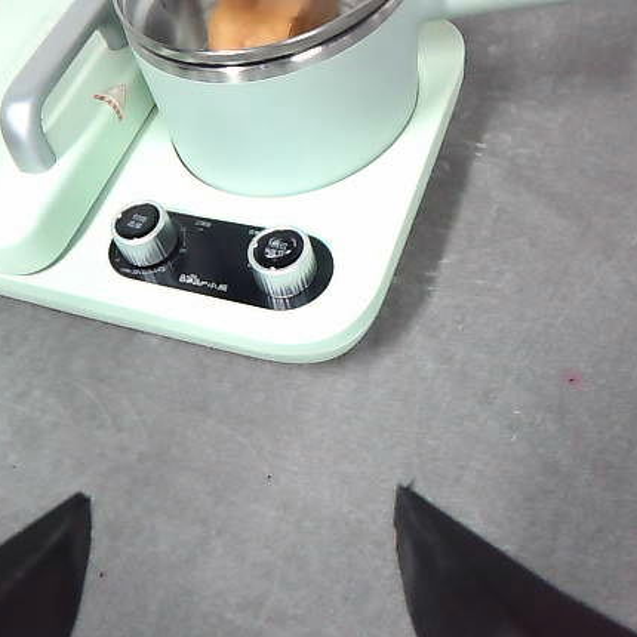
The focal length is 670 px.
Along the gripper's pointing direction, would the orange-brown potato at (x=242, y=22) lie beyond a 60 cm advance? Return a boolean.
False
